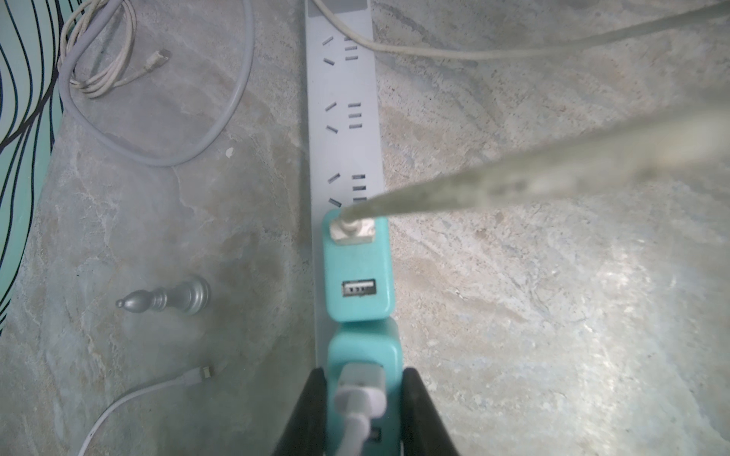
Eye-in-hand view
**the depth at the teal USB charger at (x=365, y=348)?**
roughly 7.8 cm

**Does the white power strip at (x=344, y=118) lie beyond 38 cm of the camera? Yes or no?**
no

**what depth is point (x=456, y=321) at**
roughly 15.6 cm

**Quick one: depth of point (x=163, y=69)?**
roughly 25.1 cm

